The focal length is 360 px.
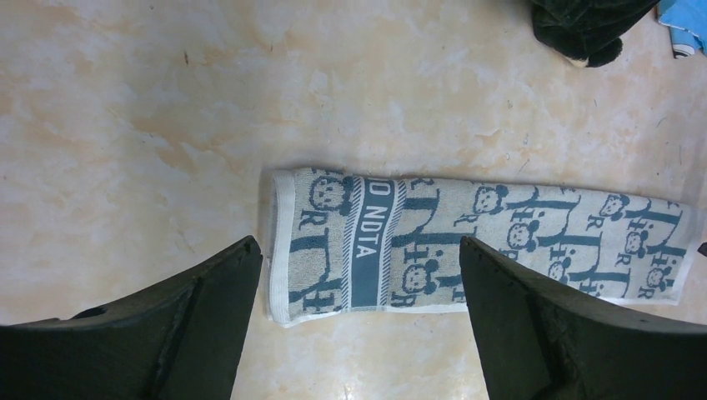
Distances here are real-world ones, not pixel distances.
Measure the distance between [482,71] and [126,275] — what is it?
0.317 metres

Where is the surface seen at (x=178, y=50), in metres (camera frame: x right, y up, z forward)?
(-0.118, 0.097, 0.231)

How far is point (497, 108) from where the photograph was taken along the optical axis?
0.319 m

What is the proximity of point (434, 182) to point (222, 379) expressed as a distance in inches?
9.20

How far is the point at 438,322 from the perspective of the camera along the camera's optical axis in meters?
0.339

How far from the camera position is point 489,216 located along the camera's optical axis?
32.8 cm

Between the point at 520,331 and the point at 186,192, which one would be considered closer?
the point at 520,331

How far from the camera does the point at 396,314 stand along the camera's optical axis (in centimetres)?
32.2

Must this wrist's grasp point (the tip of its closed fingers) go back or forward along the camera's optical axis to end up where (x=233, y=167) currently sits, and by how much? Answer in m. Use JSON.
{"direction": "forward", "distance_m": 0.106}

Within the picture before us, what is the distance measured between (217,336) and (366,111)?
0.696 ft

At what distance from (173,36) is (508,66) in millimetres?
265

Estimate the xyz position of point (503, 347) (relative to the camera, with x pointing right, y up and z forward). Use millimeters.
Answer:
(42, -44, 105)

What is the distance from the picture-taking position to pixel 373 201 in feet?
0.916

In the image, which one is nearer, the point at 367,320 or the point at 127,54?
the point at 127,54

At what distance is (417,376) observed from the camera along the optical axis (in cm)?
34.2

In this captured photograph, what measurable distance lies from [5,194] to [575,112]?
0.453m

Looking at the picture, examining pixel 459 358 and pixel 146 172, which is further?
pixel 459 358

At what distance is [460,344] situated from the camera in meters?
0.353

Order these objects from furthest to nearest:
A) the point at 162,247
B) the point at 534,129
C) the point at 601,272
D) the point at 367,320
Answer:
the point at 601,272, the point at 534,129, the point at 367,320, the point at 162,247

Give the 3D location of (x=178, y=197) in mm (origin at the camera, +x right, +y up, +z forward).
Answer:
(-124, 1, 247)

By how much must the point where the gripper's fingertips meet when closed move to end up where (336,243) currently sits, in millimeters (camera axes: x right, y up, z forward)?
(-18, -15, 132)

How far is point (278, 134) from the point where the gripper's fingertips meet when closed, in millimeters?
143

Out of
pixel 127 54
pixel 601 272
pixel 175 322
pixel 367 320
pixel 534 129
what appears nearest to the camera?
pixel 175 322

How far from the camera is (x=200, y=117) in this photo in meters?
0.243

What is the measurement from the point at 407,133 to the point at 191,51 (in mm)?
167

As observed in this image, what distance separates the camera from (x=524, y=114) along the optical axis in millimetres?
330

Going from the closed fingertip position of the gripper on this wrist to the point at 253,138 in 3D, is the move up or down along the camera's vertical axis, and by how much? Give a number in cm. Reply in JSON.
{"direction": "up", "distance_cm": 6.3}
